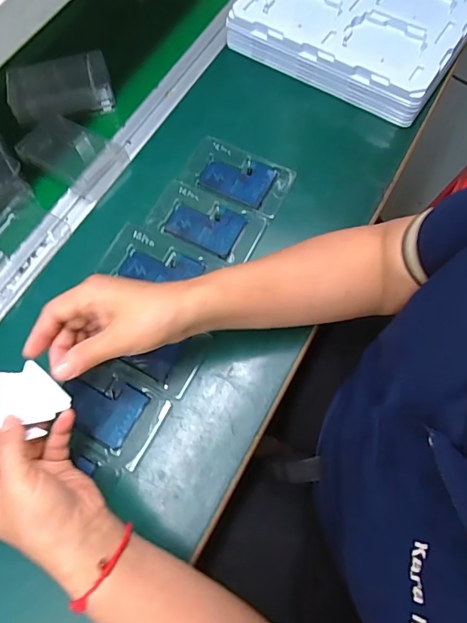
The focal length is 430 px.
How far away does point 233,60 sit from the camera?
1.949 feet

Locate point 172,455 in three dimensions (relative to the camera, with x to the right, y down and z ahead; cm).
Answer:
(-5.8, 13.6, 41.6)

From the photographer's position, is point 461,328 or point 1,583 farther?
point 1,583

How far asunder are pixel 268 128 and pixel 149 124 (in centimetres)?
15.7

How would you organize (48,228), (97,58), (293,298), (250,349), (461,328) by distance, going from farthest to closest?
(97,58), (48,228), (250,349), (293,298), (461,328)

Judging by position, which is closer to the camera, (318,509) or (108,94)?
(318,509)

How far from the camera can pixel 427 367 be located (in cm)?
27.9

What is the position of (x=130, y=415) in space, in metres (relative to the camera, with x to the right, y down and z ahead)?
(-0.102, 0.101, 0.424)

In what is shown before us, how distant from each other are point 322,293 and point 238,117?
30.7 centimetres

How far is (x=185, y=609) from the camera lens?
1.070 ft

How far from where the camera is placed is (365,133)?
1.853 ft

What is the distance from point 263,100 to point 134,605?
572 millimetres

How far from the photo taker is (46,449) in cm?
35.2

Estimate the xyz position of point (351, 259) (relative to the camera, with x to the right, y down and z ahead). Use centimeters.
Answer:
(10.7, -4.8, 39.3)

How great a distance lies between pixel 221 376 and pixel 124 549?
0.568ft

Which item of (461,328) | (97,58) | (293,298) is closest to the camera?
(461,328)

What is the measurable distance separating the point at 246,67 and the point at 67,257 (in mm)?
371

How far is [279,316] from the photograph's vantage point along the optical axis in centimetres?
39.0

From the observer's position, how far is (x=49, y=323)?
345mm

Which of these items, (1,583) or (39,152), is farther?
(39,152)

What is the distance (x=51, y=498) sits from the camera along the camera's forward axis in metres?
0.307

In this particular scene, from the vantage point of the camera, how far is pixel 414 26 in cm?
54.4

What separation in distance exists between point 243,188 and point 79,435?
1.061 feet
